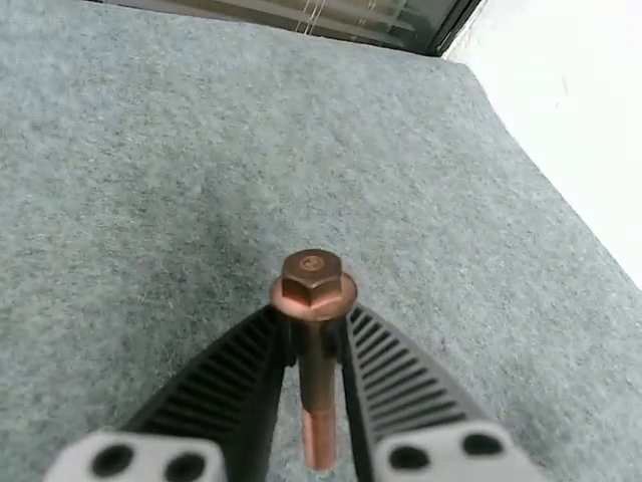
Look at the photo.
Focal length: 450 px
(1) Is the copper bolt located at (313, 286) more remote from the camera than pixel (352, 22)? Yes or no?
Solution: no
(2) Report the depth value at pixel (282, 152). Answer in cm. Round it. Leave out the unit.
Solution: 32
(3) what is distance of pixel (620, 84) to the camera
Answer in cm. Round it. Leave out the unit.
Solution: 41
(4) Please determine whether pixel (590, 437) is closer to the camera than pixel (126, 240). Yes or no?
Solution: no
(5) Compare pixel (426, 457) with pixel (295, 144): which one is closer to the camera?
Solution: pixel (426, 457)
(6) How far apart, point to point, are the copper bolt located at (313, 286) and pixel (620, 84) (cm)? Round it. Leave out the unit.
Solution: 44
